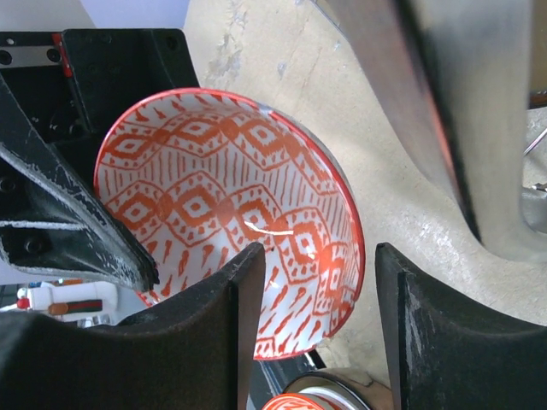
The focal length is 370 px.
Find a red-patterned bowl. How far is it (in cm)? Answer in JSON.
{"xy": [220, 178], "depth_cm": 18.2}
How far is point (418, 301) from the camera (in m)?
0.087
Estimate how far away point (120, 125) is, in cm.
13.9
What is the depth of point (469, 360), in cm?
5.7
